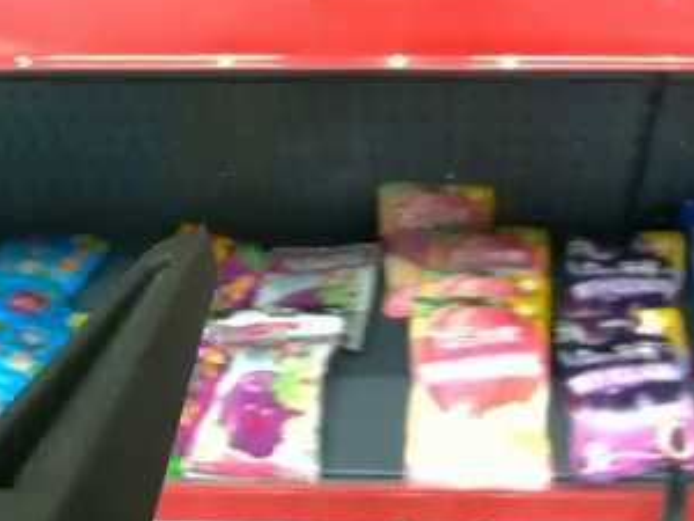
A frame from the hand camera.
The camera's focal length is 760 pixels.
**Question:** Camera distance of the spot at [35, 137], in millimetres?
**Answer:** 757

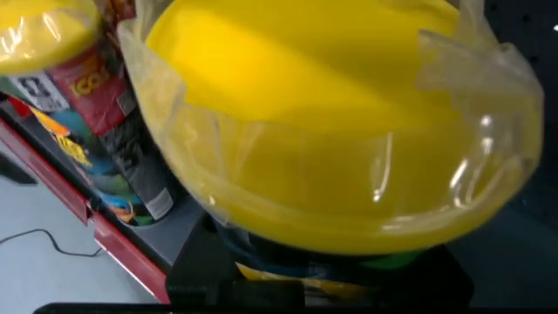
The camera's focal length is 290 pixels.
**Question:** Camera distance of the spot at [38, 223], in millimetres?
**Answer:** 1191

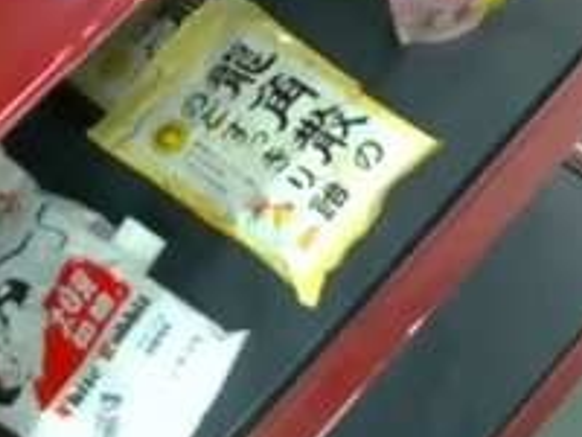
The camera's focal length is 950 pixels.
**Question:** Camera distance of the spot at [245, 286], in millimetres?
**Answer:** 600

